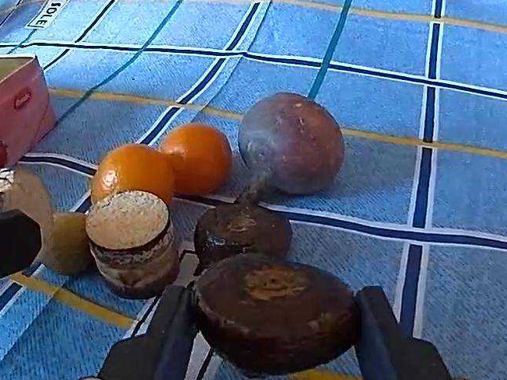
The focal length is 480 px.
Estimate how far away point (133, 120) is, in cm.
29.1
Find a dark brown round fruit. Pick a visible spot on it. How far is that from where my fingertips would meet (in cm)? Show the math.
Where the fingertips would meet: at (274, 306), depth: about 12.9 cm
Dark brown round fruit: at (270, 315), depth: about 10.5 cm
Forward = object depth - fingertip depth = 10.5 - 12.9 = -2.4 cm
Right of the fingertips: about -0.1 cm
Down from the fingertips: about -0.5 cm
Total distance = sqrt(forward^2 + right^2 + down^2) = sqrt((-2.4)^2 + (-0.1)^2 + (-0.5)^2) = 2.5 cm
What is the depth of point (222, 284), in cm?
11.5
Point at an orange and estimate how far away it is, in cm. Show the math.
Pixel: (197, 150)
Edge pixels: (185, 125), (214, 191)
Size in pixels = sqrt((214 - 185)^2 + (191 - 125)^2) = 72 px
Real size: about 3.4 cm
Depth = focal length * real size / size in pixels = 480 * 3.4 / 72 = 22.7 cm
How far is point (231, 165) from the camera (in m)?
0.23
